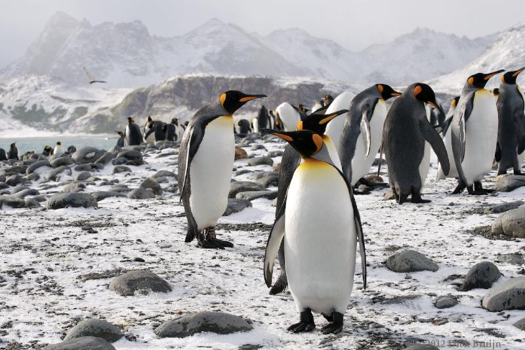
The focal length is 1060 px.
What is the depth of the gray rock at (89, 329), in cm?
532.0
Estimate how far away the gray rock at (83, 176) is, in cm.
2170.3
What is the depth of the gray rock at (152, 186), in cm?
1723.4
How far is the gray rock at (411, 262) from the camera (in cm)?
755.9
